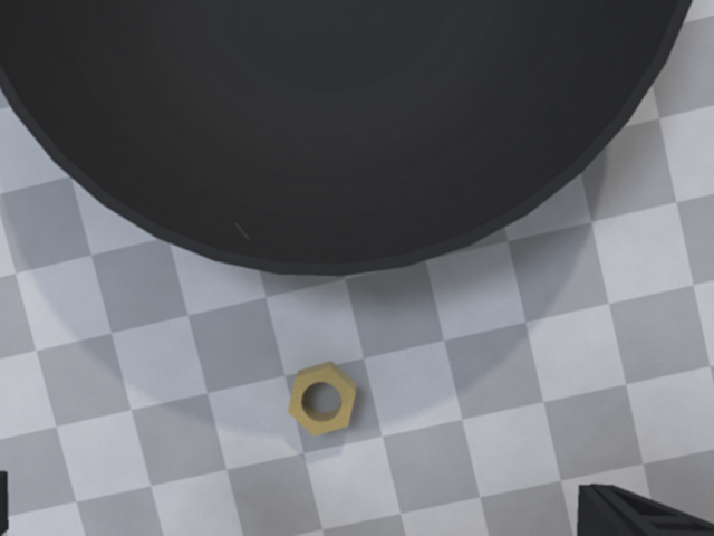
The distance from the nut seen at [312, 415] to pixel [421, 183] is 3.2 in.
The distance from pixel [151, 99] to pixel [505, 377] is 5.4 in.
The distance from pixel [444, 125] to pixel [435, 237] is 1.8 in.
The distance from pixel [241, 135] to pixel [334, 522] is 5.0 in.
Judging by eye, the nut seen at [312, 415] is 8.3 in from the camera.
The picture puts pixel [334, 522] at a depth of 8.7 in.
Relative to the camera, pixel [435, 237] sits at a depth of 6.7 in.
